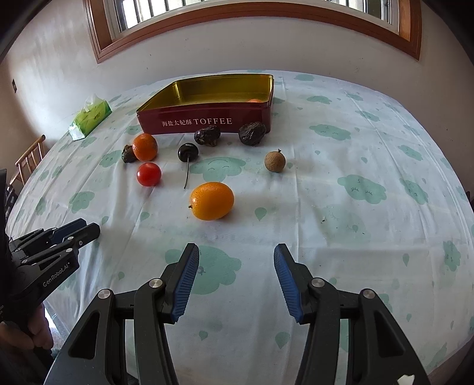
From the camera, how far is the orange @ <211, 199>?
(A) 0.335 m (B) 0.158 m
B
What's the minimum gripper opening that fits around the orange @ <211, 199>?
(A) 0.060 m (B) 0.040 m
B
